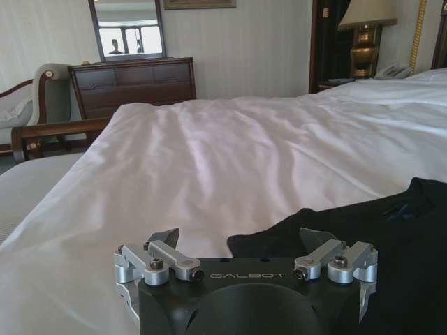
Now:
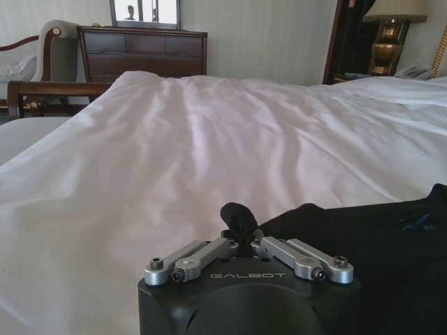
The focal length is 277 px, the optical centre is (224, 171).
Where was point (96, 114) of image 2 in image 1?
[104, 150]
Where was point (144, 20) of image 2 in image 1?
[130, 52]
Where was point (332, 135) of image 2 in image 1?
[320, 144]
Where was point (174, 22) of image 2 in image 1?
[160, 51]
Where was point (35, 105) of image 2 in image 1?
[34, 146]
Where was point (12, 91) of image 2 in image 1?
[15, 136]
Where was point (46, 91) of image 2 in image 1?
[47, 132]
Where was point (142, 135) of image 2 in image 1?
[150, 165]
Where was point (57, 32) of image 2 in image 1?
[50, 74]
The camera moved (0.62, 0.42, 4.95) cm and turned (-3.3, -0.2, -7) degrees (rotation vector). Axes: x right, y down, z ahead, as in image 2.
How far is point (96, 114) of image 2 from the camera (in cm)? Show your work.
Same point in image 1: (104, 150)
Lens distortion: small
With the camera's turn undone = (104, 150) rotated by (3.3, 0.2, 7) degrees = (109, 119)
Parallax in x = 109 - 96 = 13 px
Pixels from centre = 109 - 224 = -115 px
Depth = (focal length * move right - pixels from centre * move ahead) / parallax = (277 * 0.62 - (-115) * 4.95) / 13 = (171.74 - (-569.25)) / 13 = 740.99 / 13 = 57.0 cm
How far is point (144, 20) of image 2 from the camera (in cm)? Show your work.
Same point in image 1: (130, 52)
Lens distortion: small
With the camera's turn undone = (130, 52) rotated by (3.3, 0.2, 7) degrees = (145, 22)
Parallax in y = 22 - 20 = 2 px, too small to triangulate
Estimated depth ≈ 285.6 cm
